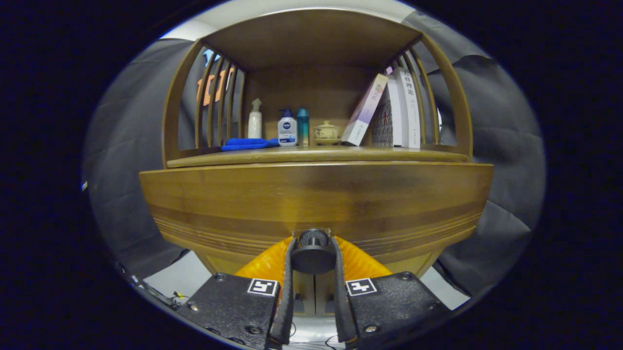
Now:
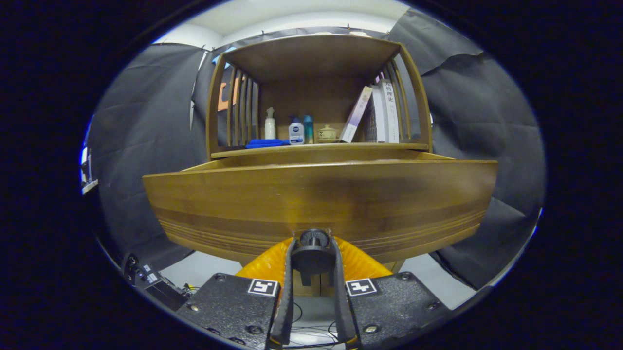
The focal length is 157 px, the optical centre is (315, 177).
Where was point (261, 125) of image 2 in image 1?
[245, 121]
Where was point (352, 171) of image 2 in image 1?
moved
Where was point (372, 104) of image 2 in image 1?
[386, 97]
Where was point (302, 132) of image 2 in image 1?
[295, 129]
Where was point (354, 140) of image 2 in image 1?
[363, 141]
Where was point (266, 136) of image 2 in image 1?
[250, 134]
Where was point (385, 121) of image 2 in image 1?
[403, 119]
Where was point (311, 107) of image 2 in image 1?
[307, 100]
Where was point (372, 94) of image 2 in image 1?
[387, 84]
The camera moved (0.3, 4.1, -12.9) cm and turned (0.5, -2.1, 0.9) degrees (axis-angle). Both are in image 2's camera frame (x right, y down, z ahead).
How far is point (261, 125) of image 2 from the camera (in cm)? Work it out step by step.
Match in image 1: (245, 121)
Lens distortion: too large to triangulate
Estimated depth ≈ 62.3 cm
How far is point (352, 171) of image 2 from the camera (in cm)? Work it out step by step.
Match in image 1: it moved, so can't triangulate
Estimated depth ≈ 12.0 cm
